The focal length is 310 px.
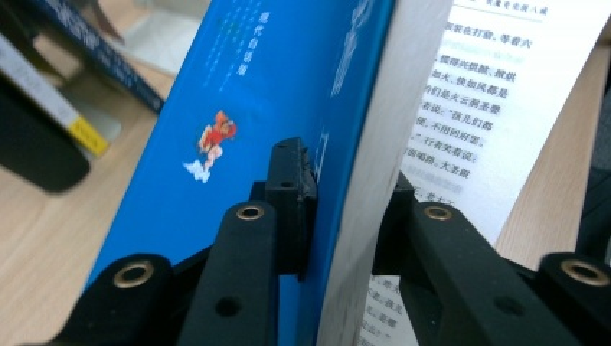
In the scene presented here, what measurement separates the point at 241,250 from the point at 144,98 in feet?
0.85

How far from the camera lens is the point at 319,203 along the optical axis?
0.09m

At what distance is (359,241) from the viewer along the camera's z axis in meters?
0.07

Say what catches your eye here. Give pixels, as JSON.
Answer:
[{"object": "blue cover", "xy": [238, 87]}]

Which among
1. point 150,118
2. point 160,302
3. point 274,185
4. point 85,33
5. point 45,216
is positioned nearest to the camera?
point 160,302

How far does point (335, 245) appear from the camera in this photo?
0.07 m

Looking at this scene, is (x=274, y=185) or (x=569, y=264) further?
(x=274, y=185)

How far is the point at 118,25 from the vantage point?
396 millimetres

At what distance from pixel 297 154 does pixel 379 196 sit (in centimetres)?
3.5

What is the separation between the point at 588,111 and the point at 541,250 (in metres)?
0.13

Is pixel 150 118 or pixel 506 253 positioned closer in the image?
pixel 506 253

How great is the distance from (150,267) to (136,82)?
248 mm

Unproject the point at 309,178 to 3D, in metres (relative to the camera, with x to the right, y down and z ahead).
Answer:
(0.001, 0.001, 0.096)

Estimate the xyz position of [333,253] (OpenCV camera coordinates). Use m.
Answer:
(0.006, 0.018, 0.072)

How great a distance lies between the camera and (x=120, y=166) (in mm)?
269

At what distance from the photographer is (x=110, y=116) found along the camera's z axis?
0.31 m

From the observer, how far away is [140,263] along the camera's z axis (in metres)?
0.06

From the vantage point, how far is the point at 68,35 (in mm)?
211
